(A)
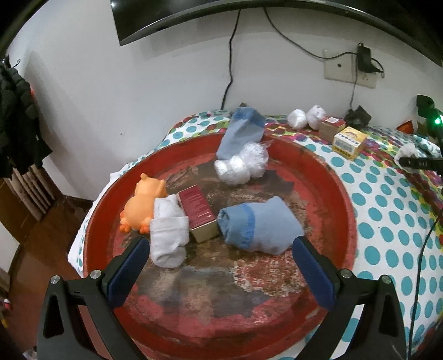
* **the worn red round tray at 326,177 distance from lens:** 18.1 centimetres
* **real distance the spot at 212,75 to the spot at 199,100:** 9.0 centimetres
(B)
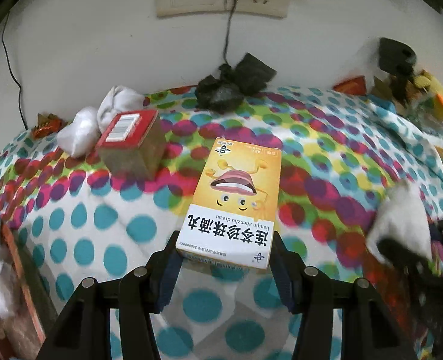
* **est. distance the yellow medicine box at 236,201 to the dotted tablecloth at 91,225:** 12.4 centimetres
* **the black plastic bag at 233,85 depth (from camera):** 19.5 centimetres
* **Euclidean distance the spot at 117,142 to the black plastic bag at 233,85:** 14.1 centimetres
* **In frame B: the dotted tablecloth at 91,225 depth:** 12.7 centimetres
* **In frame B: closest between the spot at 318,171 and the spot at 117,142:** The spot at 117,142
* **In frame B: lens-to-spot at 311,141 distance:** 19.0 centimetres
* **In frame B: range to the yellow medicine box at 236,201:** 10.5 centimetres
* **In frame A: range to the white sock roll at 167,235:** 14.5 centimetres
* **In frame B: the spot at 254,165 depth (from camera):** 12.1 centimetres
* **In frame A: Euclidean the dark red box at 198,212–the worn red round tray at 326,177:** 15.9 centimetres
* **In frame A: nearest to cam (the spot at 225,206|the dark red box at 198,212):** The dark red box at 198,212
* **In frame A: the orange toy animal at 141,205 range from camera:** 18.6 centimetres
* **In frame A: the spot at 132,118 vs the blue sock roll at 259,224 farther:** The spot at 132,118
